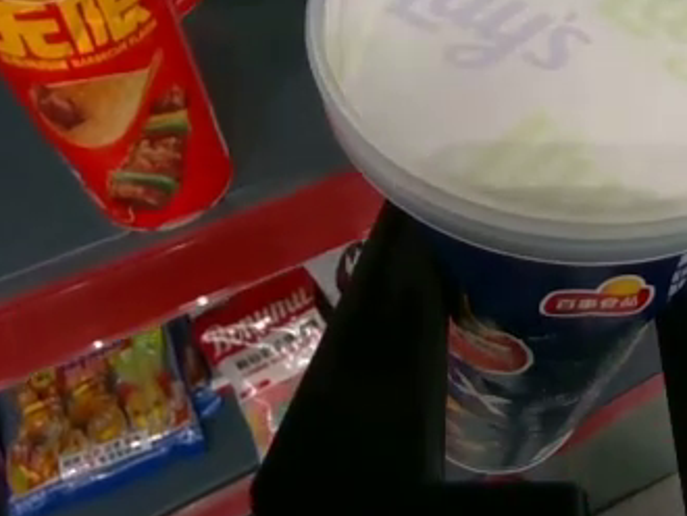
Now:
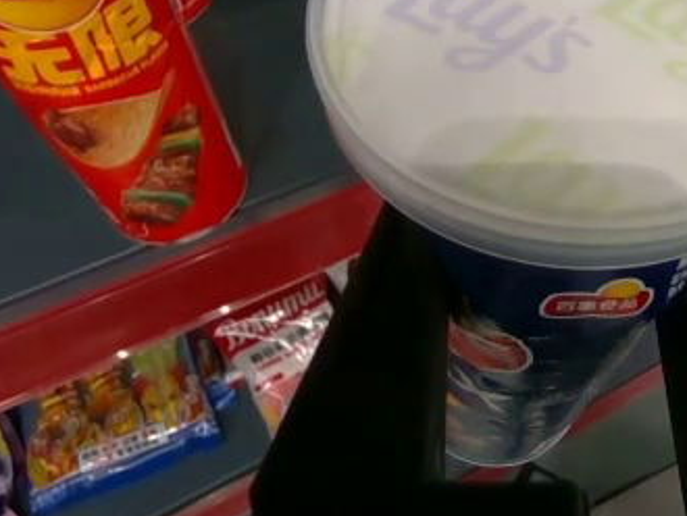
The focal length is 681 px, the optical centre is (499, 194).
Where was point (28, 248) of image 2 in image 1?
[13, 234]
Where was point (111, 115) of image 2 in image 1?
[98, 92]
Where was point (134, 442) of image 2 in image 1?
[116, 448]
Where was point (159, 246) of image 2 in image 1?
[143, 232]
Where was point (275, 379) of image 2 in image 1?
[262, 386]
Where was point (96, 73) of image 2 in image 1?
[84, 48]
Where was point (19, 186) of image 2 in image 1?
[6, 173]
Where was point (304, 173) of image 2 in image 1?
[292, 164]
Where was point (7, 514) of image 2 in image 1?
out of view
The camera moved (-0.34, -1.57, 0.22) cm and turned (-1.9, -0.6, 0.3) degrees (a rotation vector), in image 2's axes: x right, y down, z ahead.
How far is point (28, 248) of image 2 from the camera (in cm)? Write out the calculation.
Match in image 1: (13, 234)
Lens distortion: small
With the camera's turn undone = (13, 234) rotated by (1.9, 0.6, -0.3) degrees = (25, 214)
Disparity in y = 214 - 248 = -34 px
Pixels from centre = 214 - 194 = 20 px
Depth = (focal length · move down - pixels from centre · move ahead) / disparity = (681 · (-1.57) - 20 · 0.22) / (-34) = (-1069.17 - 4.4) / (-34) = -1073.57 / (-34) = 31.6 cm
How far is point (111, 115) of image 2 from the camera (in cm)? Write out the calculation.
Match in image 1: (98, 92)
Lens distortion: small
With the camera's turn undone = (98, 92) rotated by (1.9, 0.6, -0.3) degrees = (105, 72)
Disparity in y = 72 - 115 = -43 px
Pixels from centre = 72 - 194 = -122 px
Depth = (focal length · move down - pixels from centre · move ahead) / disparity = (681 · (-1.57) - (-122) · 0.22) / (-43) = (-1069.17 - (-26.84)) / (-43) = -1042.33 / (-43) = 24.2 cm
